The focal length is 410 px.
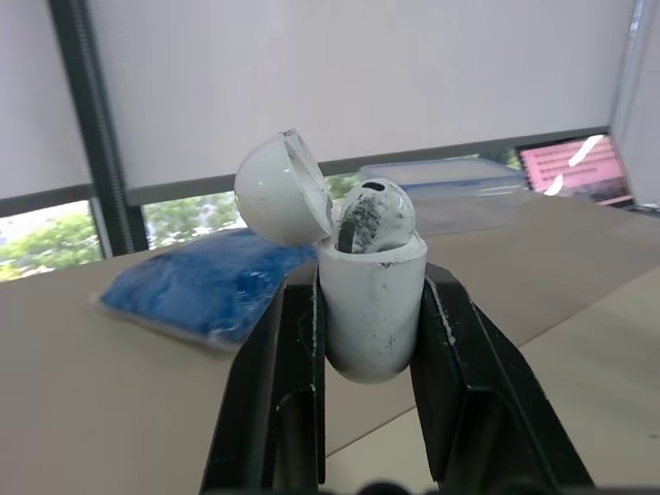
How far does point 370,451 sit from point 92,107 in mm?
591

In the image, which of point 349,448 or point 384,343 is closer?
point 384,343

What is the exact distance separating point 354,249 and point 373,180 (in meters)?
0.013

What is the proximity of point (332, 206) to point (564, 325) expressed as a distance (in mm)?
320

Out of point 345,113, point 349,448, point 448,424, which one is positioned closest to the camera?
point 448,424

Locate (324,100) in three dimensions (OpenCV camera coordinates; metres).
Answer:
(-0.010, -0.275, 0.745)

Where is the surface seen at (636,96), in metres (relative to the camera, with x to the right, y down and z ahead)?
(0.813, -0.407, 1.057)

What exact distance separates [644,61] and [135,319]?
50.71 inches

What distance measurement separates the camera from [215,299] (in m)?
0.294

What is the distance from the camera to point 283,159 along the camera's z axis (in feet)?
0.218

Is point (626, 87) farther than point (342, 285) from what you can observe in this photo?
Yes

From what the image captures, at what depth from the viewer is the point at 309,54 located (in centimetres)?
70.7

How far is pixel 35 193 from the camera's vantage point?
63.0 centimetres

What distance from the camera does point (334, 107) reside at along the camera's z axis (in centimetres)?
75.9

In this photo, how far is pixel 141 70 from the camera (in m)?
0.599

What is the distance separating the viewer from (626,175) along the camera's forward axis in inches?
39.37

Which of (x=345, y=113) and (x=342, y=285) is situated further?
(x=345, y=113)

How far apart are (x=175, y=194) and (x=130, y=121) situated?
0.427 feet

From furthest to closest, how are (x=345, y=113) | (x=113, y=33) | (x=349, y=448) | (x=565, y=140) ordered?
(x=565, y=140) > (x=345, y=113) > (x=113, y=33) > (x=349, y=448)

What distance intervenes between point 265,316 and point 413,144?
848 millimetres

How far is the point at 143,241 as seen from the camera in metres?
0.684

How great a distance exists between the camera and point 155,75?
2.001ft

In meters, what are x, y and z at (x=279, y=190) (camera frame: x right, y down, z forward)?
(-0.008, -0.010, 0.066)
